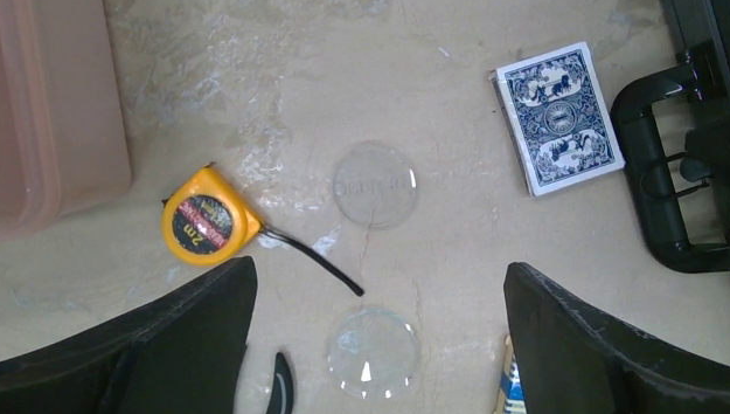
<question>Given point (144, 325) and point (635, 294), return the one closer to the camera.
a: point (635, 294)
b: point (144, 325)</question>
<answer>b</answer>
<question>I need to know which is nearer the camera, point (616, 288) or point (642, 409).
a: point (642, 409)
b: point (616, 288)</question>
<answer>a</answer>
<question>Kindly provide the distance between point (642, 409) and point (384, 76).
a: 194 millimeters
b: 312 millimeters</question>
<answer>b</answer>
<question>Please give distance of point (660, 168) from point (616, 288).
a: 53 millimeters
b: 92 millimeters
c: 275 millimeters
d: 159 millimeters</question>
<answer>b</answer>
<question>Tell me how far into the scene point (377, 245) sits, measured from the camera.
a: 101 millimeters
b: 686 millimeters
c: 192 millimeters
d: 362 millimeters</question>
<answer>d</answer>
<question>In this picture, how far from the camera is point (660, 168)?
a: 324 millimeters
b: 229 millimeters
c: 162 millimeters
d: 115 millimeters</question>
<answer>a</answer>
